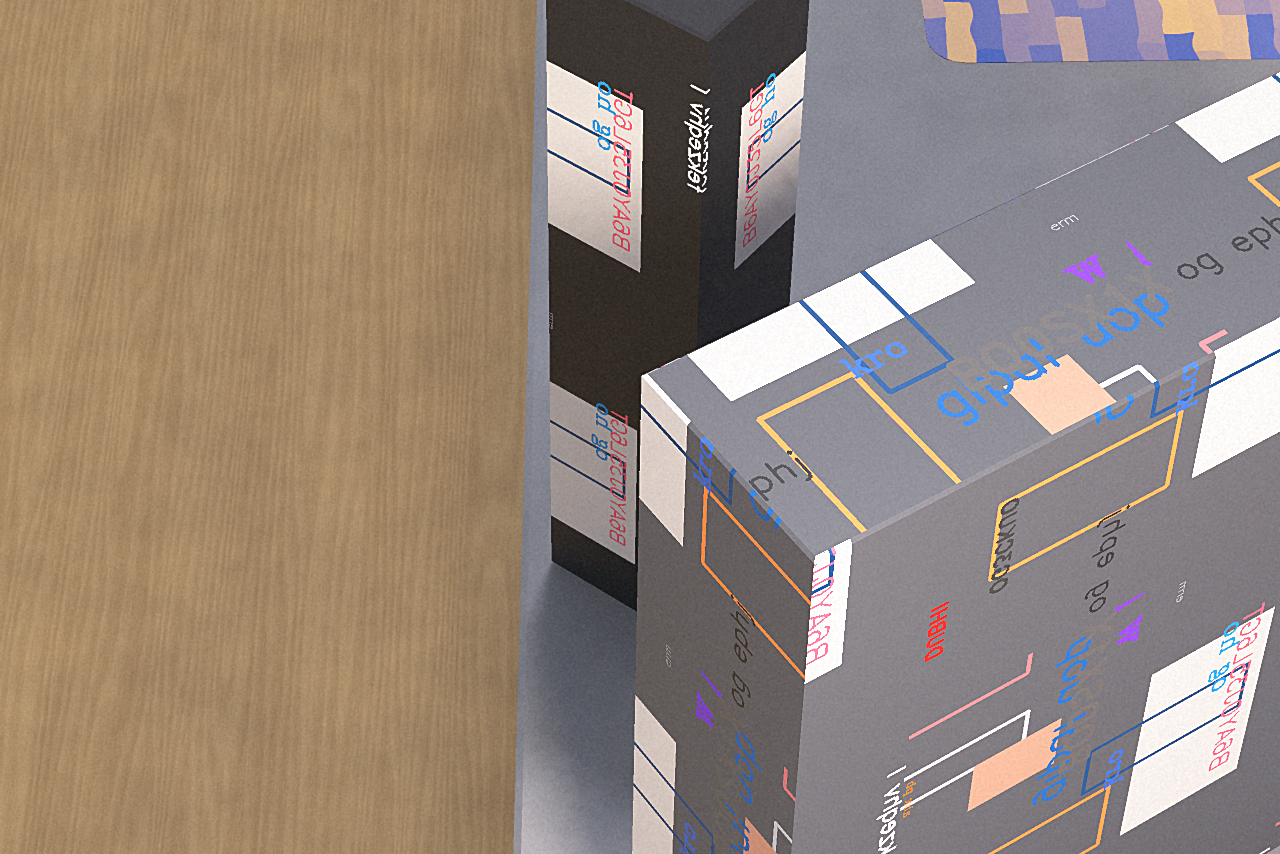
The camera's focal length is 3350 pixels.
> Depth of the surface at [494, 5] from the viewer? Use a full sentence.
The surface at [494, 5] appears at a camera distance of 250cm.
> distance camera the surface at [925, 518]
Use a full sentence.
The z-distance from the camera to the surface at [925, 518] is 63cm.
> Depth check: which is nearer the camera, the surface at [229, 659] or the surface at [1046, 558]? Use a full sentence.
Of the surface at [1046, 558] and the surface at [229, 659], the one nearer the lens is the surface at [1046, 558].
